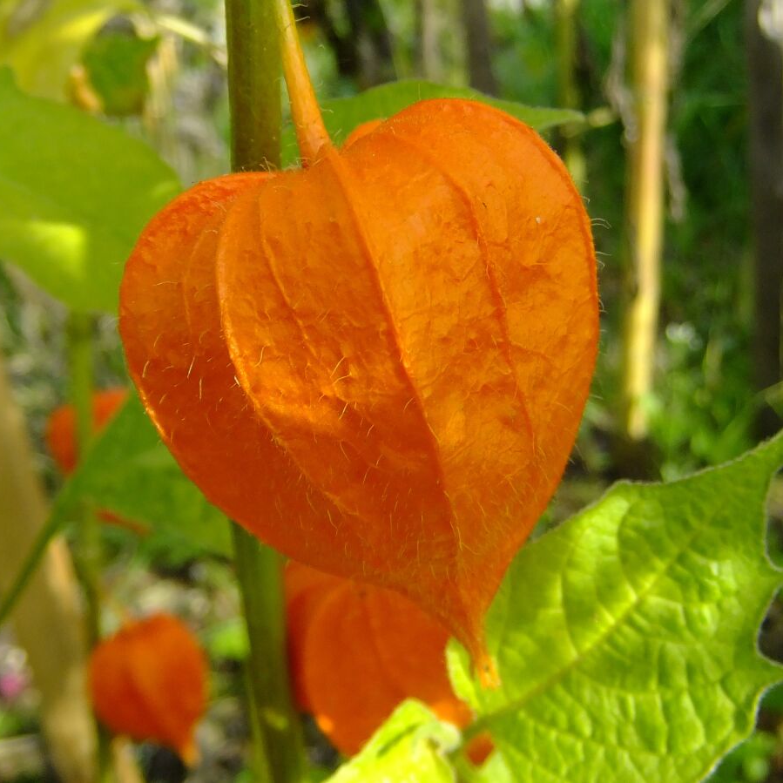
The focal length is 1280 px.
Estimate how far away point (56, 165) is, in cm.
19.1
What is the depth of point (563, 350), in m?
0.143
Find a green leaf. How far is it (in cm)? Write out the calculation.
Pixel: (412, 93)
Opposite edges: (286, 127), (579, 113)
Size in pixels = sqrt((579 - 286)**2 + (127 - 113)**2) = 293 px
Actual size ~ 4.3 cm
Depth = focal length * actual size / size in pixels = 1280 * 4.3 / 293 = 18.8 cm
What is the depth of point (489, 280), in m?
0.138
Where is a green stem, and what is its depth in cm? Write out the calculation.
Pixel: (84, 441)
Opposite edges: (79, 313), (93, 644)
Size in pixels = sqrt((93 - 79)**2 + (644 - 313)**2) = 331 px
Actual size ~ 7.7 cm
Depth = focal length * actual size / size in pixels = 1280 * 7.7 / 331 = 29.8 cm
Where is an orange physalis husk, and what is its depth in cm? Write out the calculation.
Pixel: (362, 655)
Opposite edges: (286, 590), (462, 726)
Size in pixels = sqrt((462 - 286)**2 + (726 - 590)**2) = 222 px
Actual size ~ 3.3 cm
Depth = focal length * actual size / size in pixels = 1280 * 3.3 / 222 = 19.0 cm
